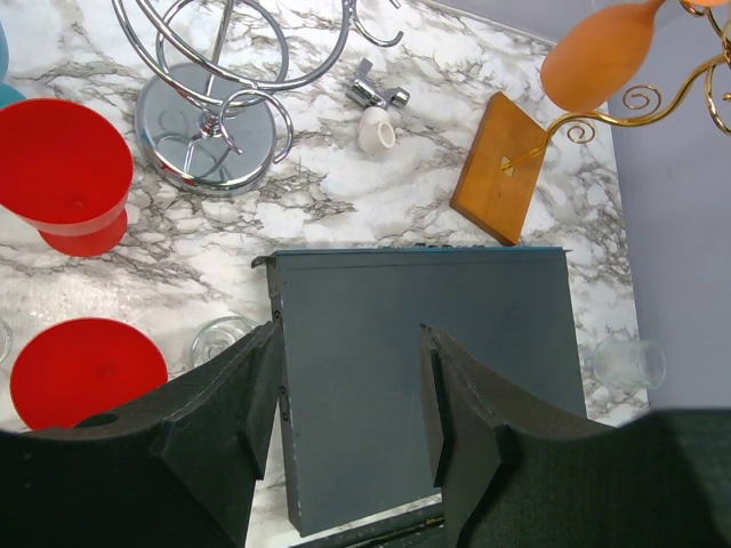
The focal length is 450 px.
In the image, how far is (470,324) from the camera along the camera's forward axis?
57.2 centimetres

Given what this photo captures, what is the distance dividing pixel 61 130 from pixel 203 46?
27.2 centimetres

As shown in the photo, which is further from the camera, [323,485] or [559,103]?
[559,103]

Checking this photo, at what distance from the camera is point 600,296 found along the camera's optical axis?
76.9cm

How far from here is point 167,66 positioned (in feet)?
1.550

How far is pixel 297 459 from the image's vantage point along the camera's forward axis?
0.450 metres

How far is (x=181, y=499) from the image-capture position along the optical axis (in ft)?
0.241

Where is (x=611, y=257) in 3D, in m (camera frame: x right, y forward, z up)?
(0.433, 0.796, 0.040)

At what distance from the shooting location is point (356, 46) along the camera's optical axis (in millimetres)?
600

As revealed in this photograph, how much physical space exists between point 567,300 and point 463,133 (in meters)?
0.293

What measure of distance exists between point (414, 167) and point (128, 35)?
398mm

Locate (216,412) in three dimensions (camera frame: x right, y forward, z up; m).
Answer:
(-0.031, 0.089, -0.027)

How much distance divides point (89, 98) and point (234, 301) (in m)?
0.248

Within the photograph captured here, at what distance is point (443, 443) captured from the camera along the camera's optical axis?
110 millimetres

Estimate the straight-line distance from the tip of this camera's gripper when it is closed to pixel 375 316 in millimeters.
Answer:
362

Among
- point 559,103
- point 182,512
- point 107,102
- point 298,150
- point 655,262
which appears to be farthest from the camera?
point 655,262

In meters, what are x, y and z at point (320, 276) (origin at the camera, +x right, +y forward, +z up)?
(-0.053, 0.486, 0.003)

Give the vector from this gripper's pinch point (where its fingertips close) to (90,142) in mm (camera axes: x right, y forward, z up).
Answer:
(-181, 149, 111)

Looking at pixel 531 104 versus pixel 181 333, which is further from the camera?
pixel 531 104

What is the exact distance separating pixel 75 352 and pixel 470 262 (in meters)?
0.443

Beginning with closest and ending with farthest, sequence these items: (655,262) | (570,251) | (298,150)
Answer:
(298,150)
(570,251)
(655,262)

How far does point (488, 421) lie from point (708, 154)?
34.75 inches

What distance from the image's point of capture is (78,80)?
0.440 meters

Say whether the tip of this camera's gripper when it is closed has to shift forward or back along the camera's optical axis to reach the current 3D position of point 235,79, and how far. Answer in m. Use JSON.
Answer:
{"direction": "forward", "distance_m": 0.118}

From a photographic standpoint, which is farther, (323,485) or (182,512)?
(323,485)

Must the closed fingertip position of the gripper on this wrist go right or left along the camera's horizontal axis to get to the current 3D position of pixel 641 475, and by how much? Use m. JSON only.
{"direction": "right", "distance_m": 0.029}

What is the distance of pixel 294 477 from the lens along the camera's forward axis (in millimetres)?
454
